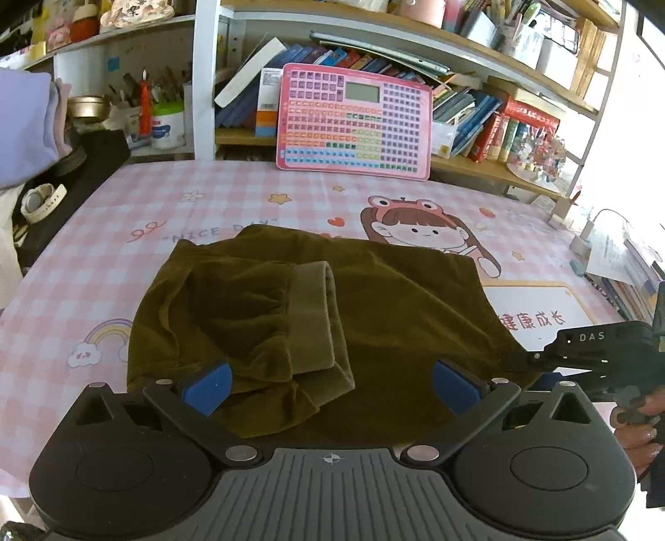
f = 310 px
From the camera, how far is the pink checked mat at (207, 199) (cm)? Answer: Around 43.4 centimeters
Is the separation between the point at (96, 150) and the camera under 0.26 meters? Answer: No
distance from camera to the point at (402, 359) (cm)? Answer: Around 25.7 centimeters
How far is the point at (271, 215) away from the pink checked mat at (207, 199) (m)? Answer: Around 0.110 meters
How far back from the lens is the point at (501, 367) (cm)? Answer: Around 24.9 centimeters
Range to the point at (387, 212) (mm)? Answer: Around 480 millimeters
